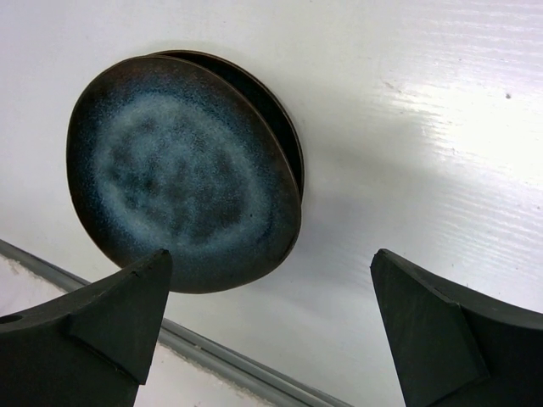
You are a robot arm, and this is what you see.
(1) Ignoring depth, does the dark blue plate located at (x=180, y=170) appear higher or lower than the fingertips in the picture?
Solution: higher
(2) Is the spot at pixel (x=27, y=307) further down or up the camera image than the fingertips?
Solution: down
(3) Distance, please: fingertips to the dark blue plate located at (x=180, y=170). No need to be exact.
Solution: around 5 inches
